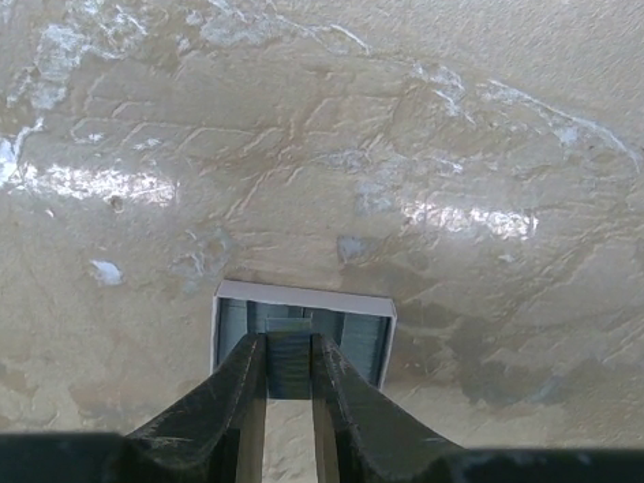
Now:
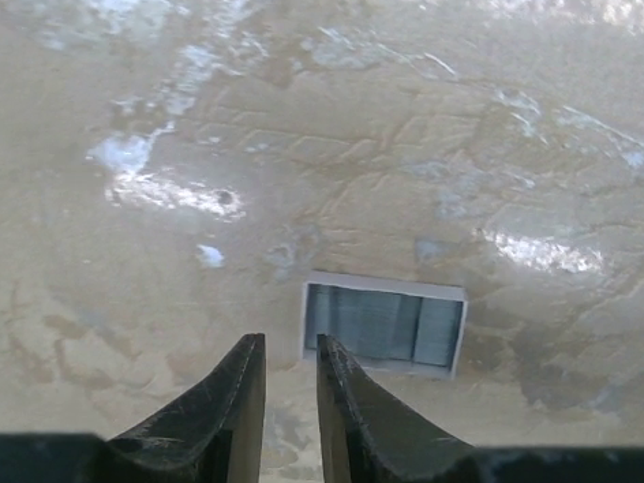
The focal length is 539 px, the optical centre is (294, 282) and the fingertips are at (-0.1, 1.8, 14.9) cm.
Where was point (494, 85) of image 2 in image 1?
[411, 58]
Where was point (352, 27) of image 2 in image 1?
out of view
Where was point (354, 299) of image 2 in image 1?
[271, 312]
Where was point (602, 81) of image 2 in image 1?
[528, 49]
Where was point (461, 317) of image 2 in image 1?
[390, 326]
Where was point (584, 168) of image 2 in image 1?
[515, 148]
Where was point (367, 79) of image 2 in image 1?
[267, 58]
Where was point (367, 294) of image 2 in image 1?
[284, 306]
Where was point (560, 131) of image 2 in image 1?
[486, 108]
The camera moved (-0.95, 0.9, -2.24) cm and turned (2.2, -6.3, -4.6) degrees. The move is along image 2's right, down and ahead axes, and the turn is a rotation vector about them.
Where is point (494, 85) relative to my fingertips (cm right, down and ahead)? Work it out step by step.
Same point in image 1: (411, 58)
Lens distortion: small
With the camera's turn undone = (411, 58) rotated by (-2.2, 6.3, 4.6) degrees = (490, 88)
Shift in x = 490 − 494 = -4 px, too small to triangulate
Estimated depth ≈ 16.1 cm
Right of the camera = (x − centre x) × depth ÷ focal length = (494 − 294) × 16.1 ÷ 539 = 6.0 cm
Down from the camera = (y − centre y) × depth ÷ focal length = (85 − 282) × 16.1 ÷ 539 = -5.9 cm
Offset = (right, down, depth) − fingertips = (6.0, -5.9, 16.1) − (-0.1, 1.8, 14.9) = (6.1, -7.7, 1.2) cm
Would closing now pinch that exact spot? no
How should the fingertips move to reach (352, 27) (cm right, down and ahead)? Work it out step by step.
Same point in image 1: out of view, so can't triangulate
Estimated depth ≈ 16.3 cm
Right of the camera = (x − centre x) × depth ÷ focal length = (352 − 294) × 16.3 ÷ 539 = 1.8 cm
Down from the camera = (y − centre y) × depth ÷ focal length = (27 − 282) × 16.3 ÷ 539 = -7.7 cm
Offset = (right, down, depth) − fingertips = (1.8, -7.7, 16.3) − (-0.1, 1.8, 14.9) = (1.9, -9.5, 1.4) cm
Would closing now pinch that exact spot? no
